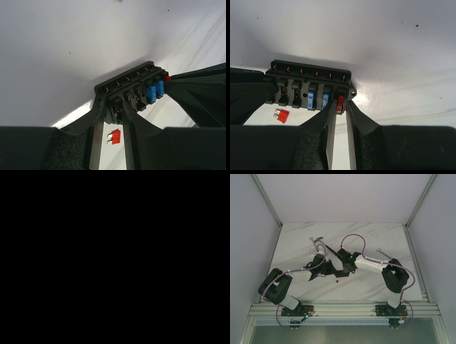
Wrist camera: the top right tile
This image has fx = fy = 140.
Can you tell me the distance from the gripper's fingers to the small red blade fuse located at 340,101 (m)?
0.002 metres
